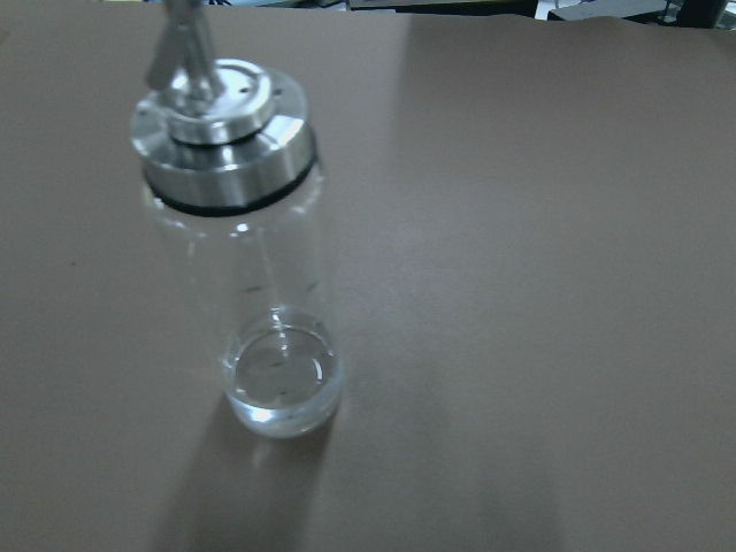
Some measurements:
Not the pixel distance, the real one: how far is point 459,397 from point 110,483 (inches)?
6.8 inches

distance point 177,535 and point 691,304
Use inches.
11.9 inches

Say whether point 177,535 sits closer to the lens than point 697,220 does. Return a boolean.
true

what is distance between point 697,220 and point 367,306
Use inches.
9.2 inches

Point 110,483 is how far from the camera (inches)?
9.7 inches

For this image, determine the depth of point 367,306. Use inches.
12.2 inches

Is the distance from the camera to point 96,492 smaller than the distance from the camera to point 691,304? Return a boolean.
true

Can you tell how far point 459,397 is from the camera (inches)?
10.8 inches

